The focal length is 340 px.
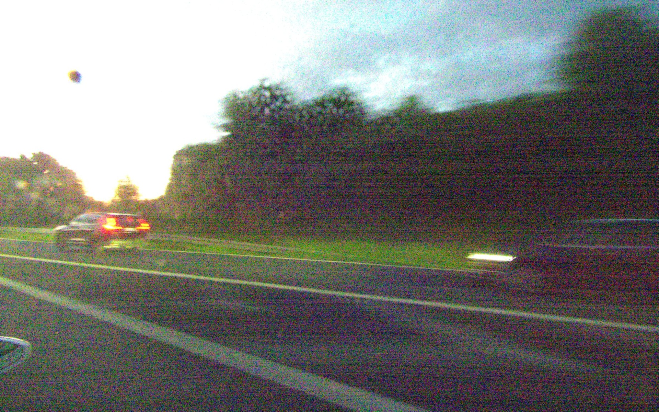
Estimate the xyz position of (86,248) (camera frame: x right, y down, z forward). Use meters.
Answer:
(-11.50, 1.64, 15.91)

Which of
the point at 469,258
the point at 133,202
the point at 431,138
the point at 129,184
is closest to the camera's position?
the point at 469,258

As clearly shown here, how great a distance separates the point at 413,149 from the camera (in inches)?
696

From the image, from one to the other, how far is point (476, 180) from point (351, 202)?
684cm

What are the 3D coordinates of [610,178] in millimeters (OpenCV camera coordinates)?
(10933, -1281, 13148)

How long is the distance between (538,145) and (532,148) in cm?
29

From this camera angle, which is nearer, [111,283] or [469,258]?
[111,283]

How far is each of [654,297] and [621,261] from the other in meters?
1.47

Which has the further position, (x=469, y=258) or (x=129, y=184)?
(x=129, y=184)

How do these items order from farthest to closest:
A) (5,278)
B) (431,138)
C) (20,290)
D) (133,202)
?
(133,202) > (431,138) > (5,278) > (20,290)

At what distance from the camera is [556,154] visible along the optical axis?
1421cm

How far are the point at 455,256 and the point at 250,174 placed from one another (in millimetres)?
13619

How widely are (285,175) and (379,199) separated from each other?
6.27 m

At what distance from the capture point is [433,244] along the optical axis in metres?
13.7

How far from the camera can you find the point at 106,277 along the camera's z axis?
8063 mm

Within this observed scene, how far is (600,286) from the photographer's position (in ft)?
20.0

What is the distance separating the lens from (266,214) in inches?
819

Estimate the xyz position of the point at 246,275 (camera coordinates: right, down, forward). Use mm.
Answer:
(-2055, 1497, 8297)

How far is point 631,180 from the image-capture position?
12.9 metres

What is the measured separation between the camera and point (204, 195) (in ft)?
76.8

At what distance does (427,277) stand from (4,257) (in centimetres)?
1428

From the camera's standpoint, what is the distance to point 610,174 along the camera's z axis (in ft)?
43.7
